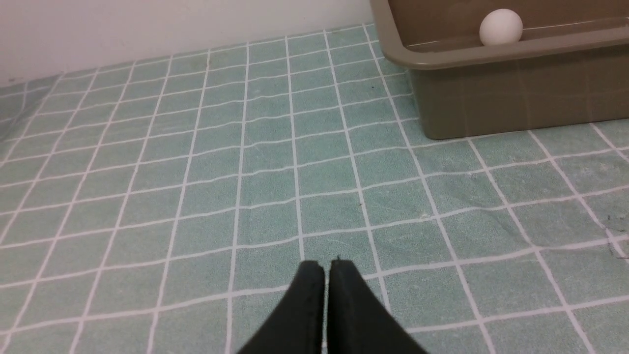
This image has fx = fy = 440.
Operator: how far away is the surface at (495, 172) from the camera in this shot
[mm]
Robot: 330 mm
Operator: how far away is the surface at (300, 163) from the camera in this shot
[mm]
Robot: 371 mm
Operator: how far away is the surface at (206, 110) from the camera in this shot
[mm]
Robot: 456 mm
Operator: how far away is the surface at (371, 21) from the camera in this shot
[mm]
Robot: 554 mm
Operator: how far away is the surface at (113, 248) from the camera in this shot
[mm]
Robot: 329 mm
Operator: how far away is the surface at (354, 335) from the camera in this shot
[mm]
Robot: 79 mm
